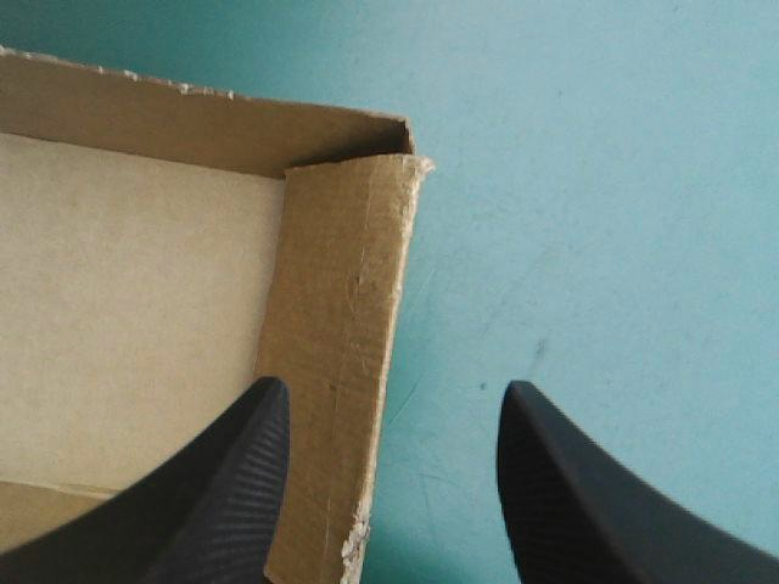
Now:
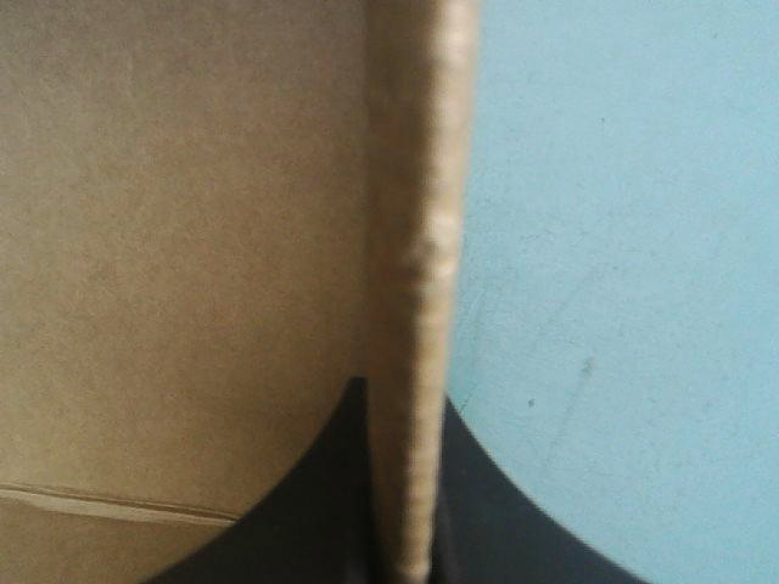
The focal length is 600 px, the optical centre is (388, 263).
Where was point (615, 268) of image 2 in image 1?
[570, 246]
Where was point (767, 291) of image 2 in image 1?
[722, 269]
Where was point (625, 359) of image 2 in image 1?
[578, 340]
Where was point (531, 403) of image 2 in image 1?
[483, 386]
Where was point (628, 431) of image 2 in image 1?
[581, 413]
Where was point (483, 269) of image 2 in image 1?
[435, 248]
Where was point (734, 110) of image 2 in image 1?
[694, 81]
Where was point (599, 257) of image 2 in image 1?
[554, 235]
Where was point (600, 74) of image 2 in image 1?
[558, 41]
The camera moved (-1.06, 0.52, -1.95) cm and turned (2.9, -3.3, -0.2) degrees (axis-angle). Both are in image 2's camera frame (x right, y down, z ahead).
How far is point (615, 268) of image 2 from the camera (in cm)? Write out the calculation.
Same point in image 1: (570, 246)
Lens distortion: small
Corrected for the turn = (570, 246) rotated by (-2.9, 3.3, 0.2) degrees = (608, 277)
Shift in y = 277 - 268 = 9 px, too small to triangulate
Depth by eye: about 34.8 cm
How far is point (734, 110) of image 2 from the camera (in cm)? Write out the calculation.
Same point in image 1: (694, 81)
Lens distortion: small
Corrected for the turn = (694, 81) rotated by (-2.9, 3.3, 0.2) degrees = (735, 110)
Shift in x = 735 - 734 = 1 px, too small to triangulate
Depth by eye: about 36.2 cm
